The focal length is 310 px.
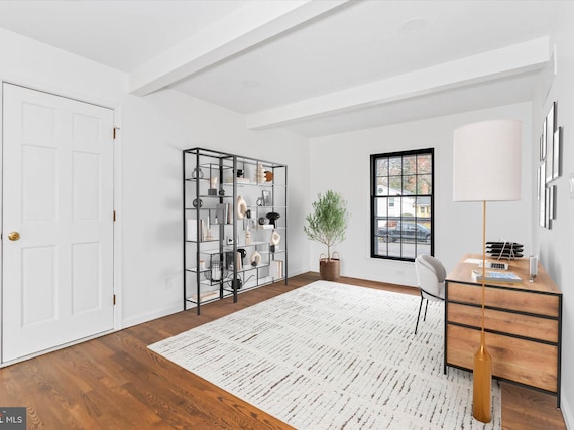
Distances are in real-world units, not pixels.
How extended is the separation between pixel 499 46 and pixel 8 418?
4672mm

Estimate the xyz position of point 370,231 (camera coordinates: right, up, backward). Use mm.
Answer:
(1479, -285, -5589)

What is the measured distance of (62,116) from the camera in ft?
9.26

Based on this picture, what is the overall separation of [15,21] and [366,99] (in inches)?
131

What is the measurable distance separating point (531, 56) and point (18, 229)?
15.2 ft

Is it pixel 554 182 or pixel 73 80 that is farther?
pixel 73 80

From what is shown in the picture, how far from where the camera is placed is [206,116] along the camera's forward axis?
167 inches

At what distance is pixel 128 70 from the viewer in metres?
3.26

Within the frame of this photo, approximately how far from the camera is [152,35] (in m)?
2.63

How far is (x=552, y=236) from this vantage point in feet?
8.32

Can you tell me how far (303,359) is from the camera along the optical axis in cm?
265

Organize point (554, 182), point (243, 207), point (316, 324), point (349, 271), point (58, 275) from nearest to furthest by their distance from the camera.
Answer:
point (554, 182), point (58, 275), point (316, 324), point (243, 207), point (349, 271)

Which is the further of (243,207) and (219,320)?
(243,207)

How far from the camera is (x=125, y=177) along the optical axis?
3.31 meters

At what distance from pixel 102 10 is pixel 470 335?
357 centimetres

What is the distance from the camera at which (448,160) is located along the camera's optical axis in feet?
15.9

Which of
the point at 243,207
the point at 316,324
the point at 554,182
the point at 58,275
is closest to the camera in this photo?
the point at 554,182

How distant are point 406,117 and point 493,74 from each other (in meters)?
1.96

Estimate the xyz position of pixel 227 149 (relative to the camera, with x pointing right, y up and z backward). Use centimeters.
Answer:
(-87, 96, -456)

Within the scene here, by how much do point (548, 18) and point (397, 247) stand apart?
11.9ft

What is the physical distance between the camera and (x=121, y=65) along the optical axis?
3145 millimetres

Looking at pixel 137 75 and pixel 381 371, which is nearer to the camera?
pixel 381 371

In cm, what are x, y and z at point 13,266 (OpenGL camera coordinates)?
(-228, -43, -255)
